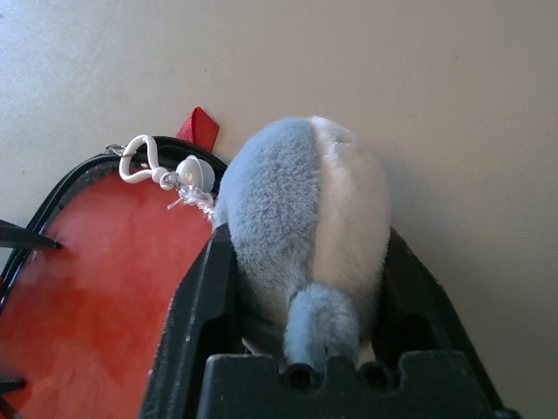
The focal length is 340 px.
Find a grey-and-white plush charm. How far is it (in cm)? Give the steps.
Pixel: (301, 201)
Edge pixels: (230, 228), (385, 254)
Size in pixels = √((385 - 230)² + (254 - 228)²) = 157 px
True size ≈ 4.5 cm
Depth = focal length × true size / size in pixels = 340 × 4.5 / 157 = 9.7 cm
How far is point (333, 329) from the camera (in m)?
0.08
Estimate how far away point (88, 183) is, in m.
0.22
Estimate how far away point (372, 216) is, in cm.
9.1
